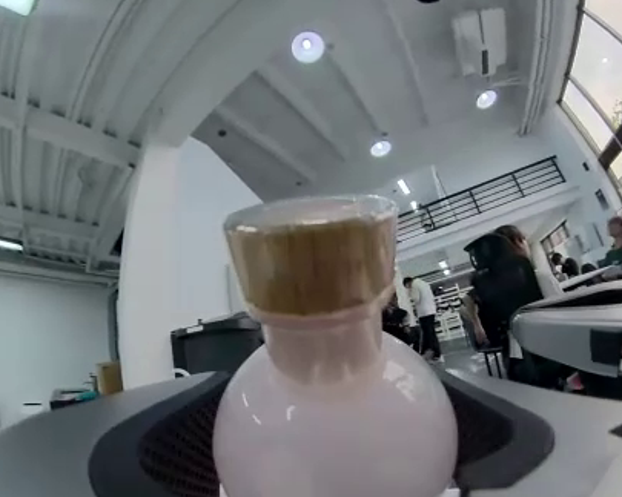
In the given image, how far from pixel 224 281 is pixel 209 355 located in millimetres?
1638

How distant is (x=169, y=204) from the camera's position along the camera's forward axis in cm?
141.8

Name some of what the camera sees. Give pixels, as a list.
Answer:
- pale pink bulb (337, 436)

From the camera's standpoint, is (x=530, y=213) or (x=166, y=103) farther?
(x=530, y=213)

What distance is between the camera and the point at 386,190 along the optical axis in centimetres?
748.9

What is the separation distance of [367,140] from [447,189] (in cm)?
282.1

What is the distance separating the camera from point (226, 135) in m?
5.34

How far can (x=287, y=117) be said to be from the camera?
5.51 metres

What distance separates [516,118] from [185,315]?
869.8cm

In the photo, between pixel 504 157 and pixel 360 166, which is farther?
pixel 360 166

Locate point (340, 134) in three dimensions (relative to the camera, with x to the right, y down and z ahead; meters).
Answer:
(0.811, -3.364, 6.394)

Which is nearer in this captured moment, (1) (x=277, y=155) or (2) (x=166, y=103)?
(2) (x=166, y=103)

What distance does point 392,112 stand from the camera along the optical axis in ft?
18.58

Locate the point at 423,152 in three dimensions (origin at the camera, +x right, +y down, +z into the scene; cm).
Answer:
(330.8, -292.8, 622.8)

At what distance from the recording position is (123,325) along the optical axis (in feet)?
3.40

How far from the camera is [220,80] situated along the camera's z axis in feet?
3.88

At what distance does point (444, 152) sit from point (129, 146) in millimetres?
7173

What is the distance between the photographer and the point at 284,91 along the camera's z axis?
188.66 inches
